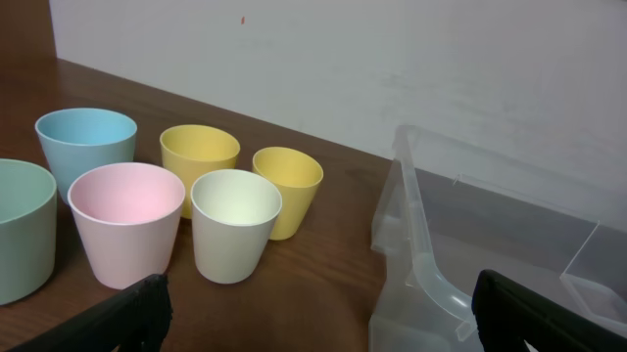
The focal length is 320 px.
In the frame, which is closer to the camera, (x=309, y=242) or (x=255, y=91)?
(x=309, y=242)

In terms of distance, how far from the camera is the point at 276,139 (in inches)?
22.87

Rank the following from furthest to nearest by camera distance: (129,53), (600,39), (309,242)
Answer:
(129,53) > (600,39) > (309,242)

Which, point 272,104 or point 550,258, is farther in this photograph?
point 272,104

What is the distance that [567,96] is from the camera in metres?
0.529

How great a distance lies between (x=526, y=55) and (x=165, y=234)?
1.909 ft

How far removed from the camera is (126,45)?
23.80 inches

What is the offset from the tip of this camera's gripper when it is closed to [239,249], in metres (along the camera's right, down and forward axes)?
(-0.061, 0.026, 0.163)

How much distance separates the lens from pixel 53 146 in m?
0.269

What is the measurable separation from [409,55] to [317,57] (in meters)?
0.158

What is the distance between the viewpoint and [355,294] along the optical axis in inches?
12.63

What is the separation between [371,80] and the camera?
22.38 inches

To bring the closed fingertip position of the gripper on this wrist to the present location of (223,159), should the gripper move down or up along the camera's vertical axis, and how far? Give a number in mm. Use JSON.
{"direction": "up", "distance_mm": 50}

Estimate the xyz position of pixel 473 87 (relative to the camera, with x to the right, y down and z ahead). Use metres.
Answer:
(0.273, -0.154, 0.546)

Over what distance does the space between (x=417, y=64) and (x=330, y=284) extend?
1.332ft

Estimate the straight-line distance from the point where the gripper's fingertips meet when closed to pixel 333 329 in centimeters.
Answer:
21.3

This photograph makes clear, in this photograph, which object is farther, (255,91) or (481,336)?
(255,91)

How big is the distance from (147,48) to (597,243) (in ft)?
2.611

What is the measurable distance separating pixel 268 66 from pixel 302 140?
148 millimetres

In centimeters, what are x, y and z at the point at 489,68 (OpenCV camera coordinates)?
(29.1, -18.1, 52.8)

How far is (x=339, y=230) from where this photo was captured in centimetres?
40.3

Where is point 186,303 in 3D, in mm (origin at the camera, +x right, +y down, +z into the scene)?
(-108, 106, 264)

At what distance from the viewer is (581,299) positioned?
0.409m

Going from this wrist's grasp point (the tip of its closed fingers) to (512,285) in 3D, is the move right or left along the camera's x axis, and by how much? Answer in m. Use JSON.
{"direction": "right", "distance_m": 0.051}

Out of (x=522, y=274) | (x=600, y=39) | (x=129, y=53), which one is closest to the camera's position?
(x=522, y=274)

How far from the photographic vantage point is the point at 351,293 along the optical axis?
321 millimetres

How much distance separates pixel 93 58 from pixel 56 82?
0.372 ft
